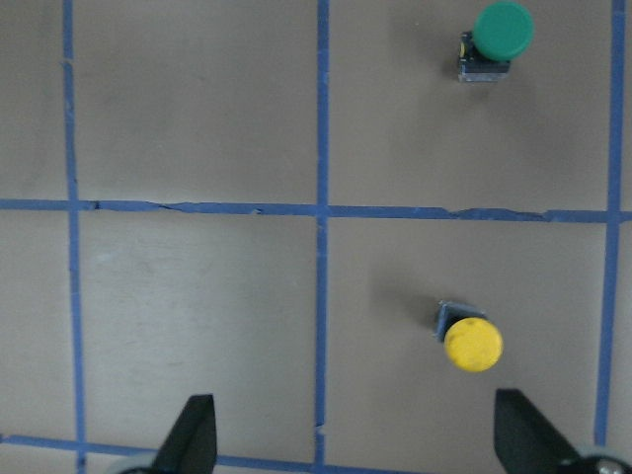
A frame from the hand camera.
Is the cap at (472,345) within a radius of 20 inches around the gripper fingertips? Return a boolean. True
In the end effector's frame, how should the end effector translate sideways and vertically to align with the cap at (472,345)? Right 3.7 inches; down 1.4 inches
